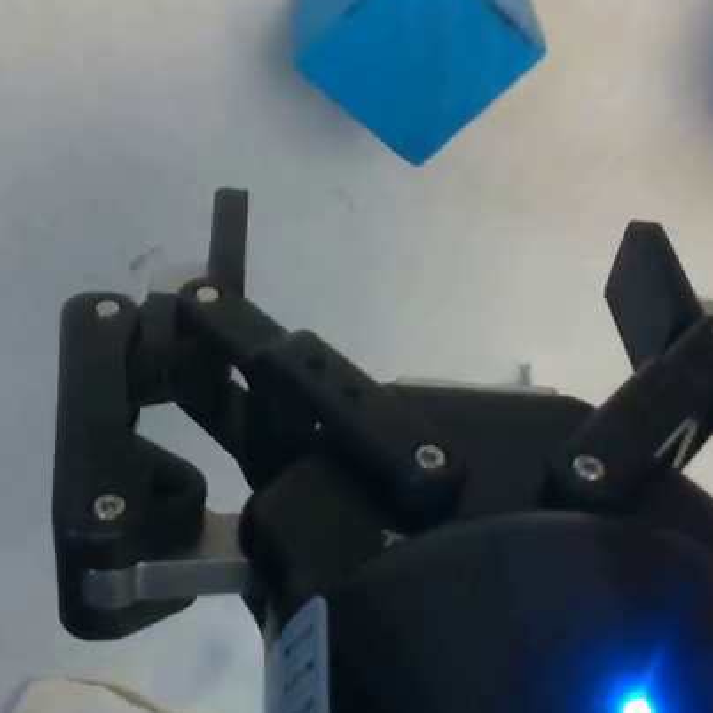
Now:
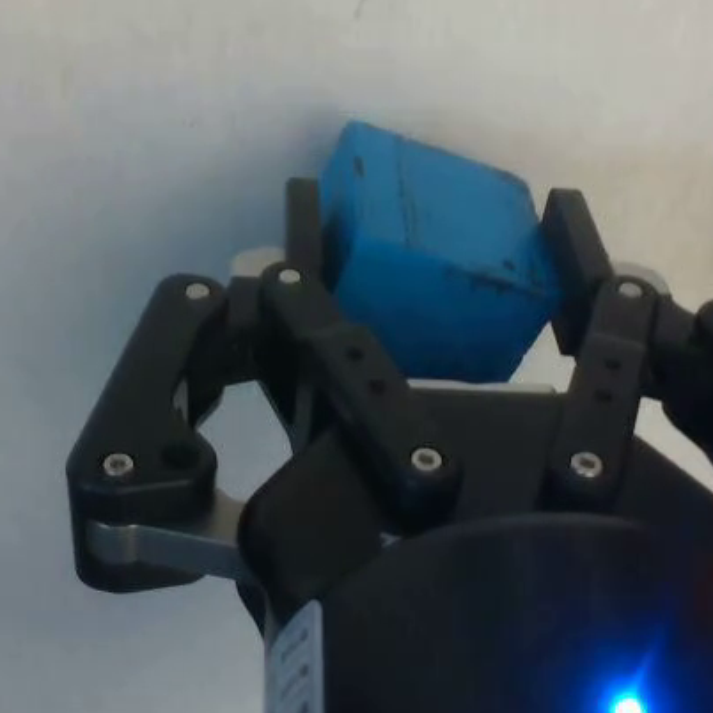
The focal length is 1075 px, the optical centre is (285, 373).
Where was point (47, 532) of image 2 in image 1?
[8, 325]
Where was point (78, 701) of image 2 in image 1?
[22, 510]
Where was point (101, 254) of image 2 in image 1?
[86, 30]
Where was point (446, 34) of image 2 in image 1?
out of view
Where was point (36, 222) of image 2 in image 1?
out of view
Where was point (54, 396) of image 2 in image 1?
[27, 179]
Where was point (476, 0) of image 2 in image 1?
out of view
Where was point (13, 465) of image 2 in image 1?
out of view
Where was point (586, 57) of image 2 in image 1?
out of view
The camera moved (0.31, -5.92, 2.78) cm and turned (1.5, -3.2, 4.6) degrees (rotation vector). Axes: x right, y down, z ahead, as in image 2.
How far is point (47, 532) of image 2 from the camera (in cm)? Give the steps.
Match in image 1: (8, 325)
Lens distortion: small
Corrected for the turn = (8, 325) rotated by (-1.5, 3.2, -4.6) degrees = (69, 373)
Parallax in y = 373 - 532 = -159 px
Pixels from centre = 373 - 373 = 0 px
Depth = (focal length × move down - pixels from centre × move ahead) / parallax = (1075 × (-5.92) - 0 × 2.78) / (-159) = (-6364 - 0) / (-159) = -6364 / (-159) = 40.0 cm
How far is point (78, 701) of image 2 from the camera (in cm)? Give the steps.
Match in image 1: (22, 510)
Lens distortion: small
Corrected for the turn = (22, 510) rotated by (-1.5, 3.2, -4.6) degrees = (97, 555)
Parallax in y = 555 - 701 = -146 px
Pixels from centre = 555 - 373 = 182 px
Depth = (focal length × move down - pixels from centre × move ahead) / parallax = (1075 × (-5.92) - 182 × 2.78) / (-146) = (-6364 - 505.96) / (-146) = -6869.96 / (-146) = 47.1 cm
